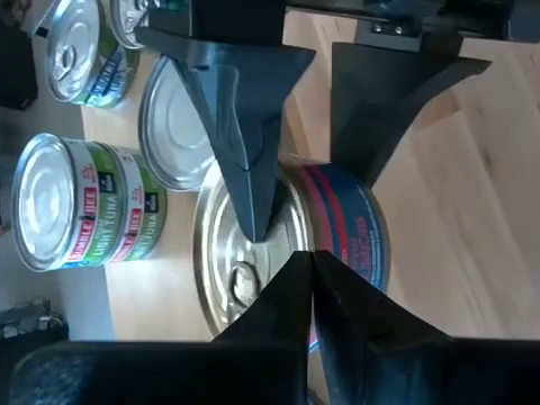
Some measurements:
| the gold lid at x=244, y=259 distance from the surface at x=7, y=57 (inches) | 134 |
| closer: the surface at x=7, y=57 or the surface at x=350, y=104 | surface at x=350, y=104 |
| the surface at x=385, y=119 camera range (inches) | 5 |
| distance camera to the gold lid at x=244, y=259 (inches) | 5 |
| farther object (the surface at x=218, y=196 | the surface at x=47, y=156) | surface at x=47, y=156 |
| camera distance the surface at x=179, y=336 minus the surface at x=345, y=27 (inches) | -4 |
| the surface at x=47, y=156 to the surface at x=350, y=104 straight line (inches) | 7 |
